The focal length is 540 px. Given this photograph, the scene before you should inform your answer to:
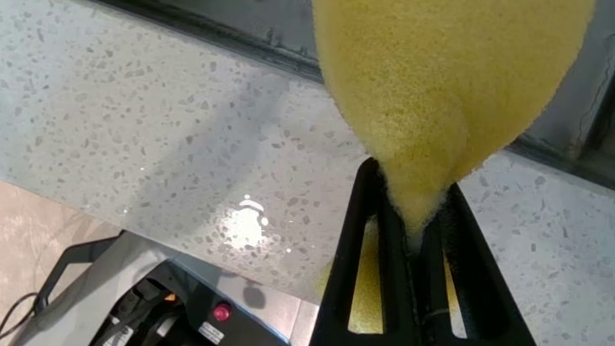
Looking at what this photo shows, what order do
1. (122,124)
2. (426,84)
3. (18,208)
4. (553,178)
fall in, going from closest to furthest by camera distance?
(426,84) → (553,178) → (122,124) → (18,208)

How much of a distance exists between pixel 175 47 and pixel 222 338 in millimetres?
812

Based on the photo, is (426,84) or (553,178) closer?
(426,84)

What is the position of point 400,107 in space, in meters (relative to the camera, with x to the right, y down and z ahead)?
(0.019, -0.013, 0.108)

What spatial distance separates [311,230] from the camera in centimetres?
26.4

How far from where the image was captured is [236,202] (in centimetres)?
27.1

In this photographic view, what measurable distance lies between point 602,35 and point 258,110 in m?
0.337

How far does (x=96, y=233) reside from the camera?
4.185ft

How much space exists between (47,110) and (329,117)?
145 millimetres

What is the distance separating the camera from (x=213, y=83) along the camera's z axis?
10.56 inches

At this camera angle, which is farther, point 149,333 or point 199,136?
point 149,333

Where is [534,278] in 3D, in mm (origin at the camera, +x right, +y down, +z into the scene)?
(107, 50, 246)

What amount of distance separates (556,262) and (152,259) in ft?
2.862

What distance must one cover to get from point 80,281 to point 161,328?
18.2 centimetres

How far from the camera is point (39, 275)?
1315 mm

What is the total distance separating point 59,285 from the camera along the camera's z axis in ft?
3.555

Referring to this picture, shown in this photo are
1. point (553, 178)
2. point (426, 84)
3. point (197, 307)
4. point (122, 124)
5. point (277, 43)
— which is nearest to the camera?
point (426, 84)

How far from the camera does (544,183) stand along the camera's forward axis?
0.797 feet

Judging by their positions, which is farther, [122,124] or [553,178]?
[122,124]

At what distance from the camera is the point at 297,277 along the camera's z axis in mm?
268

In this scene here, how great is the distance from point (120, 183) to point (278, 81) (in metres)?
0.097

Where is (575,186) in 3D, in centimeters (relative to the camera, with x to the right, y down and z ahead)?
(12.4, 0.6, 24.0)

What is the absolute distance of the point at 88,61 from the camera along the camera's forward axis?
28.1 cm
